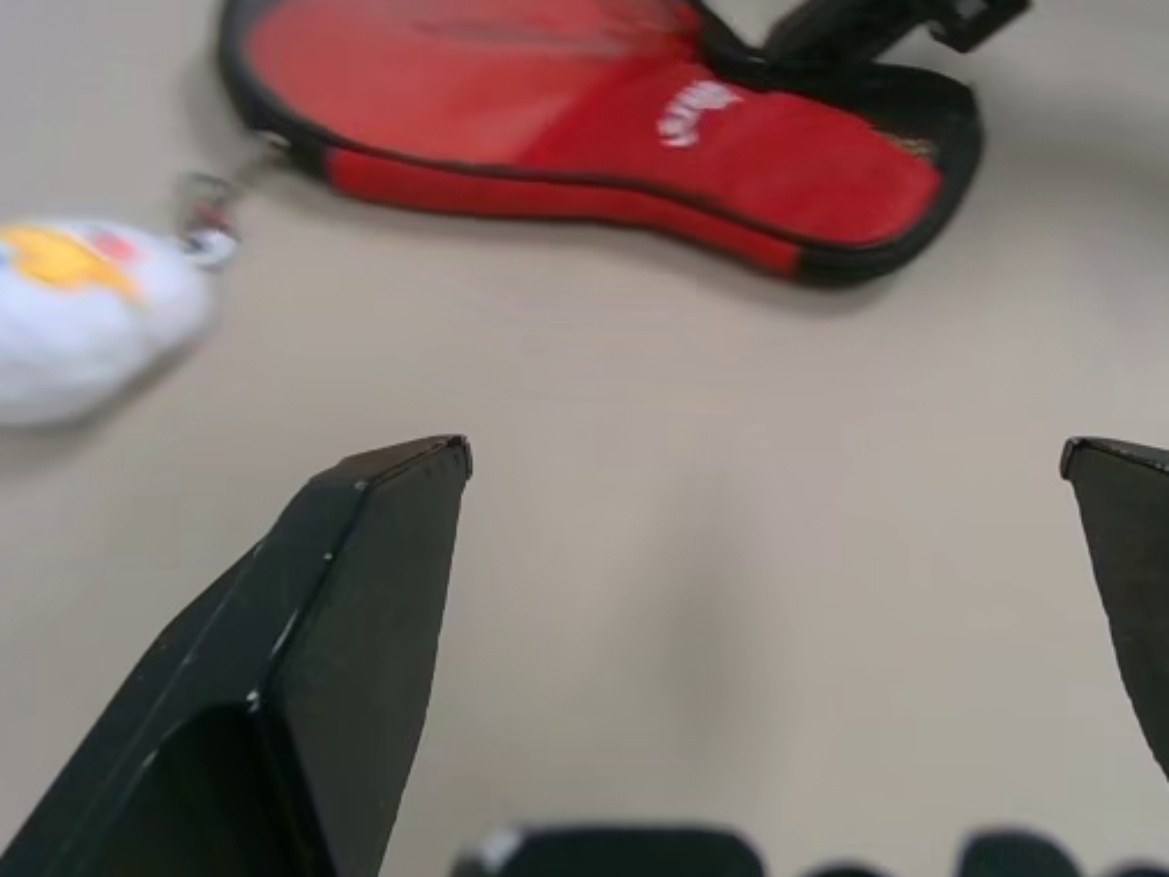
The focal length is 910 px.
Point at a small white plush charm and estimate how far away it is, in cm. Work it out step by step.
Location: (74, 305)
Endpoints: (85, 222), (85, 414)
Size in the image = 414 - 222 = 192 px
Real size: about 4.5 cm
Distance from the camera = focal length * real size / size in the image = 910 * 4.5 / 192 = 21.3 cm
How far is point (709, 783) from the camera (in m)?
0.165
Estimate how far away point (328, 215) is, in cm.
26.3
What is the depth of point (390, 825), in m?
0.075
